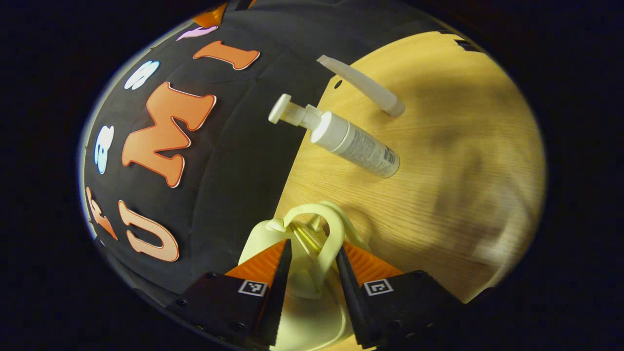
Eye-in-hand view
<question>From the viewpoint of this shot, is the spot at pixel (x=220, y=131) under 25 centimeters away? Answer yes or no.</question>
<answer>no</answer>
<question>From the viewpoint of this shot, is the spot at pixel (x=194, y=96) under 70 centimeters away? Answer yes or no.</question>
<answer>yes</answer>
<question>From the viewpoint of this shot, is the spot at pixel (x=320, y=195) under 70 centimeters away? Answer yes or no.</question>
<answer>yes</answer>
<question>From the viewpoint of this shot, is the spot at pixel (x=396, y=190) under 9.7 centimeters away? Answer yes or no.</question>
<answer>no</answer>
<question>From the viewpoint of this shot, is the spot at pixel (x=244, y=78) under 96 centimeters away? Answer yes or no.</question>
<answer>yes</answer>
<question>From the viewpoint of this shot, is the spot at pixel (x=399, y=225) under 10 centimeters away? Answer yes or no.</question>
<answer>no</answer>
